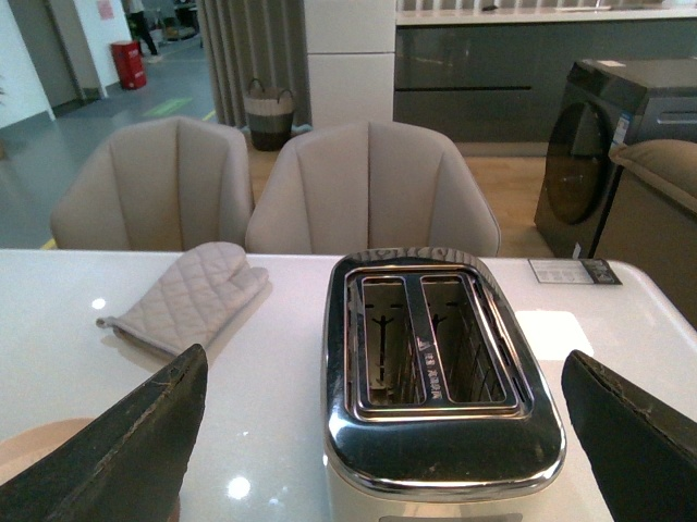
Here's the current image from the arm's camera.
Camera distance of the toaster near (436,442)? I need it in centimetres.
25.7
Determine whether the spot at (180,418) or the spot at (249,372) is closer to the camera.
spot at (180,418)
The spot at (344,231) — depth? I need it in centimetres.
92.5
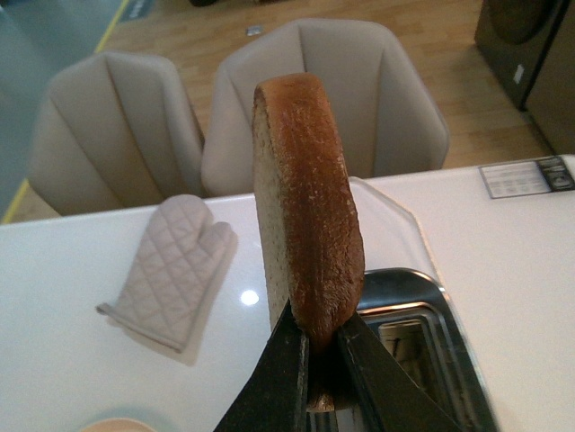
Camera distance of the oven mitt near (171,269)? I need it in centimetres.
58.9
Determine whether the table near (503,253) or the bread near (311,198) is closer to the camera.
bread
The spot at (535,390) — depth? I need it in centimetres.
42.8
